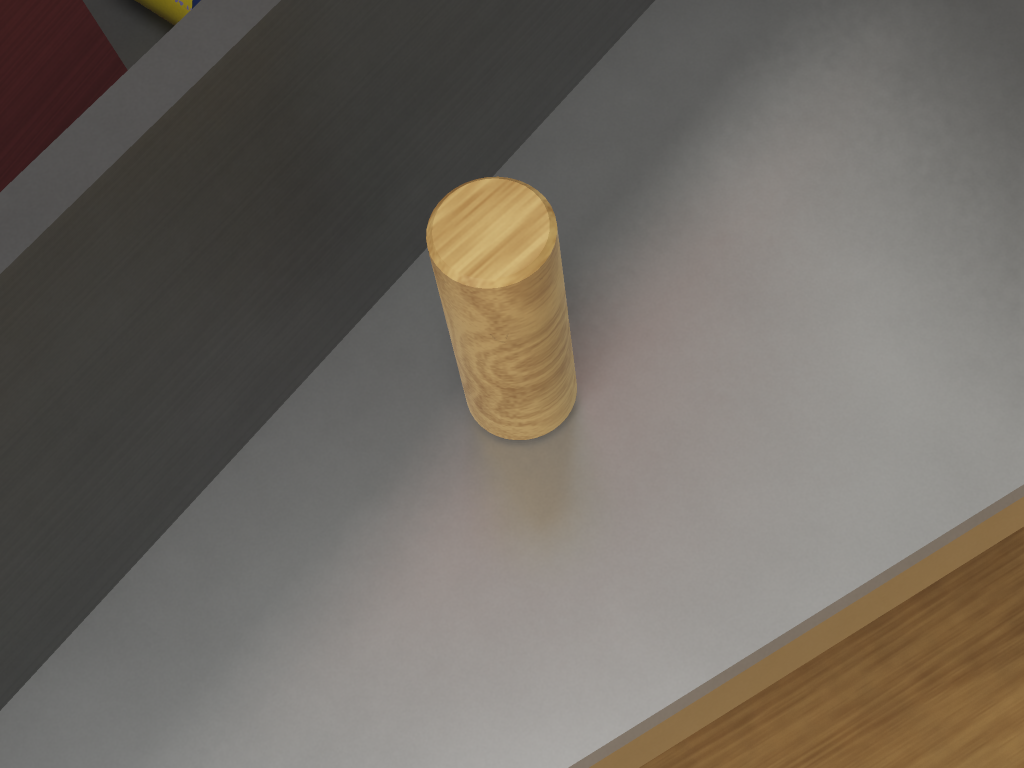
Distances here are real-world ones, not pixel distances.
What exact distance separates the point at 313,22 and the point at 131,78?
0.04 metres

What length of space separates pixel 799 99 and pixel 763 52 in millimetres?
19

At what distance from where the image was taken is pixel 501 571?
1.344 ft

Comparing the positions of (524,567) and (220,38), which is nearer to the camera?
(220,38)

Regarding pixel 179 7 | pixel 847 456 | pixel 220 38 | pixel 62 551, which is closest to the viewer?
pixel 220 38

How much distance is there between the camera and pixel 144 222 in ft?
1.13

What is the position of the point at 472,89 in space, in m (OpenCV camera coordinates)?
(-0.010, -0.073, 0.426)

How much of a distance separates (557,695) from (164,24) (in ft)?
0.75

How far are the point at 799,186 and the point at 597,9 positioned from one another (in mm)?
72

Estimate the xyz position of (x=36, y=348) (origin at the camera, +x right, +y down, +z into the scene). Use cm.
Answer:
(-9.4, -0.7, 33.9)

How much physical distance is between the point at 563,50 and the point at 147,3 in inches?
4.57

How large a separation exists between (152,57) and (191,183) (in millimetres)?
27

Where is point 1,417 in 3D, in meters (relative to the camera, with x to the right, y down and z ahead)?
(-0.102, 0.007, 0.342)

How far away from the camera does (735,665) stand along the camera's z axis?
0.39 meters

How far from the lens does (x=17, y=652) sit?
397mm

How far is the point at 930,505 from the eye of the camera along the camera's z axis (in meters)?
0.41

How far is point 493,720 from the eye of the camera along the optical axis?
1.290ft

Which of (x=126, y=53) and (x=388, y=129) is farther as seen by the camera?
(x=126, y=53)

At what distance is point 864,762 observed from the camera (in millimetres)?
1186

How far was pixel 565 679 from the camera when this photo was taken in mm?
396

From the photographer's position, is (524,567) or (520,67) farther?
(520,67)

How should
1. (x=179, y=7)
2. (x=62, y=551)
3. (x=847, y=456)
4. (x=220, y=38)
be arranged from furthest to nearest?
1. (x=179, y=7)
2. (x=847, y=456)
3. (x=62, y=551)
4. (x=220, y=38)

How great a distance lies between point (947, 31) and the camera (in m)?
0.47
